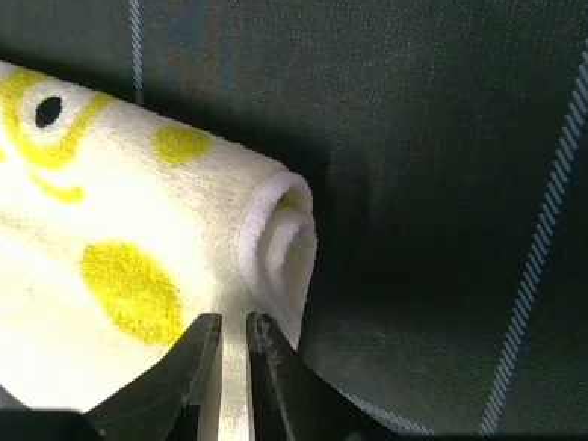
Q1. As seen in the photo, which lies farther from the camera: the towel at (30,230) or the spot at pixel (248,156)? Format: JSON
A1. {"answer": "towel at (30,230)"}

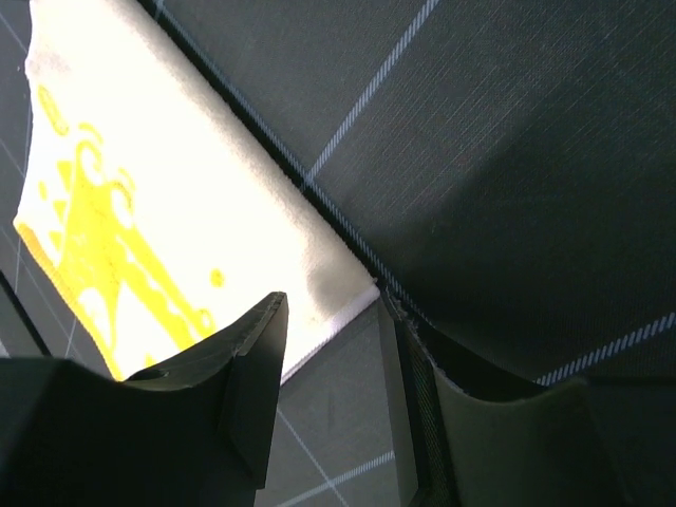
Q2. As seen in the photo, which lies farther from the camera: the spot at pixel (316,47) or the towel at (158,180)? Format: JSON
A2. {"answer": "towel at (158,180)"}

